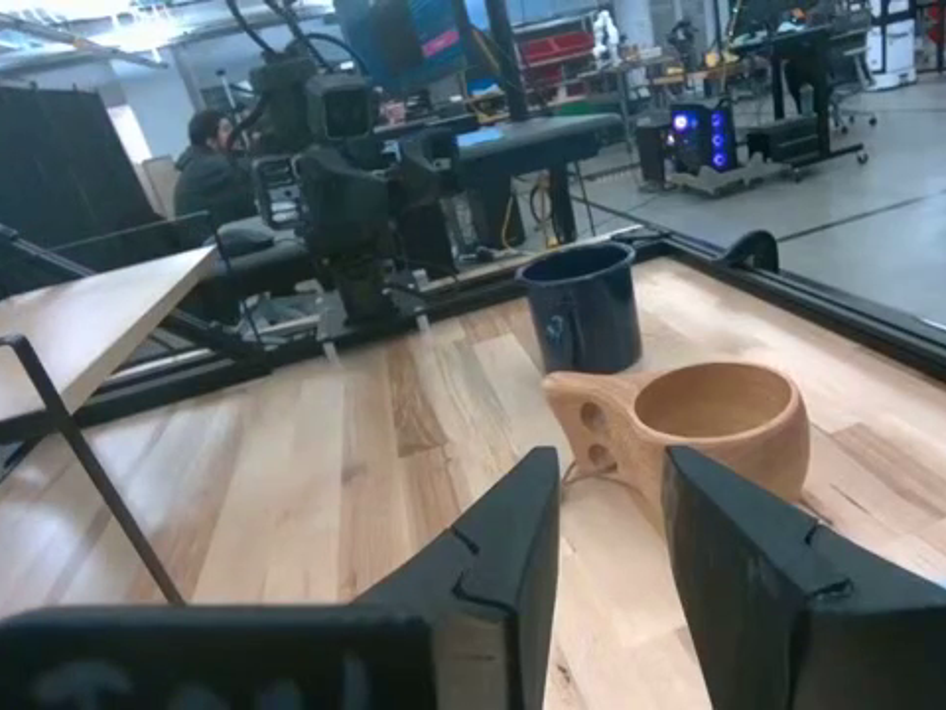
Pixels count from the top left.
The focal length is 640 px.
Operator: Determine the axial distance between the fingertips and the wooden cup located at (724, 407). No need to be exact.
Robot: ~24 centimeters
Operator: Left of the end effector or right of it, where's the wooden cup?
Robot: right
